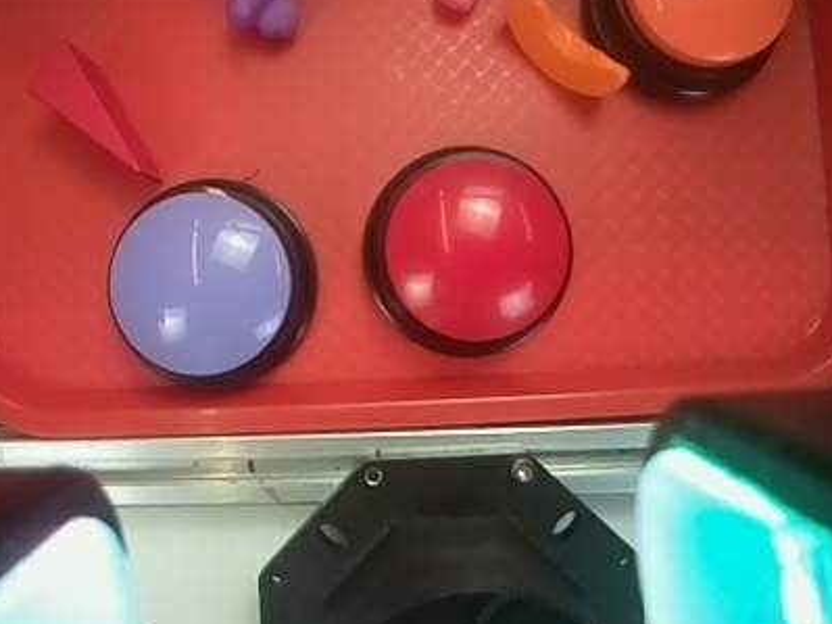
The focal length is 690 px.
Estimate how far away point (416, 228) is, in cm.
27.3
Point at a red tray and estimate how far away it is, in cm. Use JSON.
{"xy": [757, 170], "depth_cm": 30.3}
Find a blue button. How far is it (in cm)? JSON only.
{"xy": [209, 282], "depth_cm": 26.3}
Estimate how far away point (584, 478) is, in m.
0.281
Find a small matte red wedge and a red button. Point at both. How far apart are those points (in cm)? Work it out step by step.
Small matte red wedge: pixel (92, 103), depth ≈ 27.1 cm
Red button: pixel (466, 249), depth ≈ 27.1 cm
Gap in the image plane ≈ 15.9 cm
Depth gap = 27.1 - 27.1 = 0.0 cm
Straight-line distance = sqrt(gap in the image plane^2 + depth gap^2) = sqrt(15.9^2 + 0.0^2) = 15.9 cm
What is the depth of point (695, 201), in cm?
30.1
